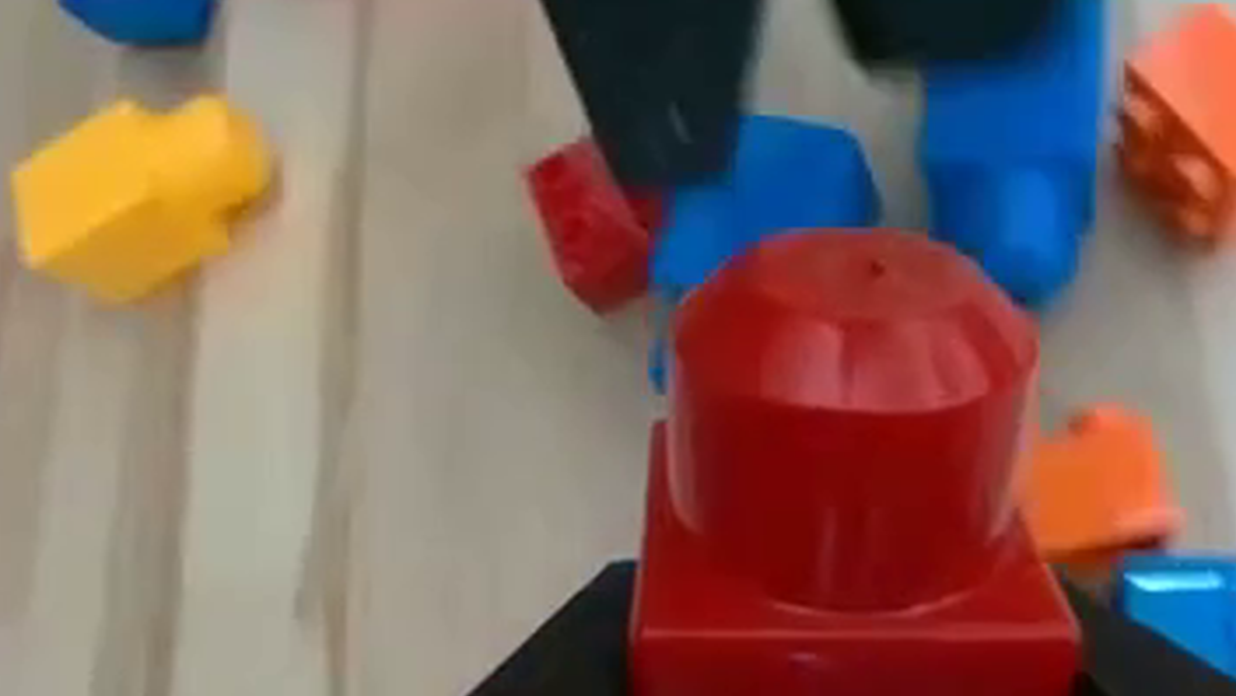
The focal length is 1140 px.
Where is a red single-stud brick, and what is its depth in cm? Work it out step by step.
Pixel: (852, 603)
Endpoints: (635, 610), (1069, 610)
Apparent size = 1069 − 635 = 434 px
True size ≈ 3.1 cm
Depth = focal length × true size ÷ apparent size = 1140 × 3.1 ÷ 434 = 8.1 cm
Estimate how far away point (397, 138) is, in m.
0.290
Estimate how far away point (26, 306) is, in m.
0.315
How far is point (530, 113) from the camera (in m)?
0.279
